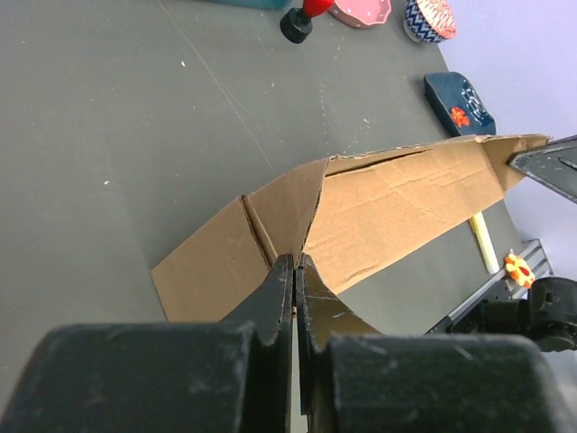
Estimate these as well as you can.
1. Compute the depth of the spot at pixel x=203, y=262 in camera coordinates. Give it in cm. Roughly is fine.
Roughly 22 cm from the viewpoint.
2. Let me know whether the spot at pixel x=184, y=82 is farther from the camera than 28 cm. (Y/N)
Y.
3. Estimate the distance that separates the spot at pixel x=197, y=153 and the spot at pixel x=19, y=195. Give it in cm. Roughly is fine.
I get 15 cm.
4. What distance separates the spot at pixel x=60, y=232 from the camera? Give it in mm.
Depth: 274 mm.
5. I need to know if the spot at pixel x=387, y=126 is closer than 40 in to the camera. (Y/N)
Y.
